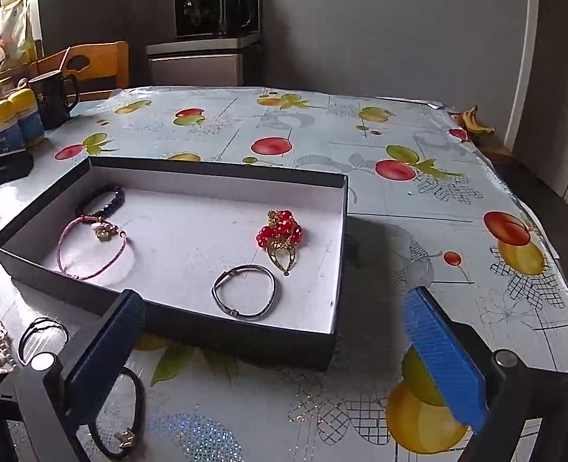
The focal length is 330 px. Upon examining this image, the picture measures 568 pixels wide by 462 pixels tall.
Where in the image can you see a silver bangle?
(244, 291)

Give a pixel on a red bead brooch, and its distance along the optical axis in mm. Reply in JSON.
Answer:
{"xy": [281, 235], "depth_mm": 267}

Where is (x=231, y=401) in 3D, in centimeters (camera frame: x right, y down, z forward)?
(-2.9, 9.8, 16.7)

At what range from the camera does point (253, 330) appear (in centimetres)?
16.4

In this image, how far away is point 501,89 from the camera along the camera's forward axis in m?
1.194

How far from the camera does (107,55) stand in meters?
0.699

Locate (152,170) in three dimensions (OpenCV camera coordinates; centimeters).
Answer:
(-13.8, -6.2, 31.7)

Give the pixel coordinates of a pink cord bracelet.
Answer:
[92, 247]

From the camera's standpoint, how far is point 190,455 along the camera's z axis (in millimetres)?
137

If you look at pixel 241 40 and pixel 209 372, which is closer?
pixel 209 372

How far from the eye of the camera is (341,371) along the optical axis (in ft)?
0.598

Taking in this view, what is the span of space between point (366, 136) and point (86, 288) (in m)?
0.414

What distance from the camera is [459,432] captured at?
141mm

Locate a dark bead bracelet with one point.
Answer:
(101,198)

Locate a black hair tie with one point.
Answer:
(128, 411)

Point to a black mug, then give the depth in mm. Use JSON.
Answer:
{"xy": [51, 99], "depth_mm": 500}

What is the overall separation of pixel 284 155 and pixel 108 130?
1.105 feet

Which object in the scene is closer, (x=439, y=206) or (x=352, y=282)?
(x=352, y=282)

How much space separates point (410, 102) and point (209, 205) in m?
0.513

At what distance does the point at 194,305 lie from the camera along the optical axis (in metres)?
0.217

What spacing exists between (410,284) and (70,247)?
0.978ft

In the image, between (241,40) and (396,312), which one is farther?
(241,40)

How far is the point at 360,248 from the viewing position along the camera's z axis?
0.882 ft
